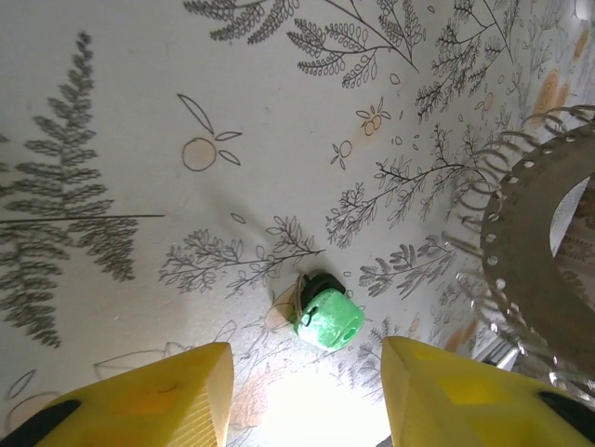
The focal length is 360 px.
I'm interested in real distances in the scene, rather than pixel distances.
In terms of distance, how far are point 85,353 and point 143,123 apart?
0.05m

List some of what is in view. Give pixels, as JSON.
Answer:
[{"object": "coiled ring", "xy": [535, 252]}, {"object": "keyring", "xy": [302, 291]}]

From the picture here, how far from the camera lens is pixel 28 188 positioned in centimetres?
6.3

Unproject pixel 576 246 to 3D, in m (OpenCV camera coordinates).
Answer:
(0.429, 0.034, 0.556)

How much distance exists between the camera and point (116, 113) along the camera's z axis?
0.07m

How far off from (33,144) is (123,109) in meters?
0.02

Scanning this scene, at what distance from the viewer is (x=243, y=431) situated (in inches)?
5.33

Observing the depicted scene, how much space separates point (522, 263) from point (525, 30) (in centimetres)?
12.0

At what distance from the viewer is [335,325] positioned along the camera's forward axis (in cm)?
14.0

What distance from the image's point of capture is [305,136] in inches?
4.09

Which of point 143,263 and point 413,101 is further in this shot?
point 413,101

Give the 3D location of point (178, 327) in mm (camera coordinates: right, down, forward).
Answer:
(-33, 28, 97)

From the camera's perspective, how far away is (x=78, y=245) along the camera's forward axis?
0.236 feet

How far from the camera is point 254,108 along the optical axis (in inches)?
3.50

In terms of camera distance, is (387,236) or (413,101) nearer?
(413,101)

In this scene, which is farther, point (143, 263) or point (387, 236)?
point (387, 236)

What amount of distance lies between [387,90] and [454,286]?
0.17 m

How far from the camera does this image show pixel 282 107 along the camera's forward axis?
9.4 centimetres
